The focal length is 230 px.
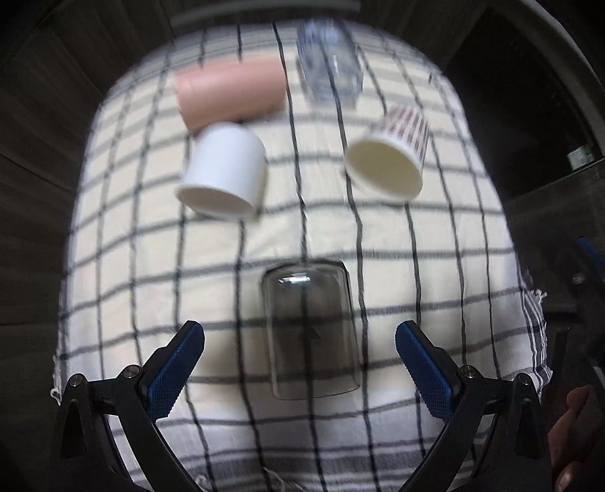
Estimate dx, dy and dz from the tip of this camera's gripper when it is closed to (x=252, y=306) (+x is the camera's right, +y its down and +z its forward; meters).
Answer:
(-0.041, 0.008, 0.067)

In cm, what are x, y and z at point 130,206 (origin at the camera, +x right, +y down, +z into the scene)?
(-18.8, -5.6, 20.3)

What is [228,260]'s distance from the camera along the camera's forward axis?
20.3 cm

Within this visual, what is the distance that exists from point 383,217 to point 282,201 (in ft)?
0.327

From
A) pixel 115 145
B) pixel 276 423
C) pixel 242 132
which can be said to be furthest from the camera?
pixel 115 145

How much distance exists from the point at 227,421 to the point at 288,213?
215 mm

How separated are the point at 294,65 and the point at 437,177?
238 mm

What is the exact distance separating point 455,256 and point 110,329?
15.38 inches

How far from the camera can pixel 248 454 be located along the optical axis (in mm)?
177

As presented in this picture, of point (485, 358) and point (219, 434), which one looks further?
point (485, 358)

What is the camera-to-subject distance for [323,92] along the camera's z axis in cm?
21.2

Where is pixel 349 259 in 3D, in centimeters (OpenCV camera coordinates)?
(4.5, 0.2, 20.9)

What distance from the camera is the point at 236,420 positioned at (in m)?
0.183

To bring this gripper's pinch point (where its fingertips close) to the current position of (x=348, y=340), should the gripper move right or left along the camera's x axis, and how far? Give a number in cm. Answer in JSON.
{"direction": "right", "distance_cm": 4.4}

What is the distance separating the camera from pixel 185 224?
20.5 cm

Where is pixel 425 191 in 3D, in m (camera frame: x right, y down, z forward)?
(0.139, -0.072, 0.223)

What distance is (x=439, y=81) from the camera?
252mm

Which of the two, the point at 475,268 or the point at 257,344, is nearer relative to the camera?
the point at 257,344

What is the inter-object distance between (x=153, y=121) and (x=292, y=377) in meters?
0.336

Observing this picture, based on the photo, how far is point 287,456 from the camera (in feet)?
0.589

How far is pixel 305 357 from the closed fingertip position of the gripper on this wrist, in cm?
8.3

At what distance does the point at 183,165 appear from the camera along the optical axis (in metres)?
0.212

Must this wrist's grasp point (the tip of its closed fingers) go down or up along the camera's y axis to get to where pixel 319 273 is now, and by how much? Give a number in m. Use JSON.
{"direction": "up", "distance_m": 0.020}

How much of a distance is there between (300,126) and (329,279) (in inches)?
6.51

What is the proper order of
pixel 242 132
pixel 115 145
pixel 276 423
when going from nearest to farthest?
pixel 242 132 < pixel 276 423 < pixel 115 145

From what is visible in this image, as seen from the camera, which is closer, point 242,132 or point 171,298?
point 242,132

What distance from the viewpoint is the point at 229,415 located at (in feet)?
0.599
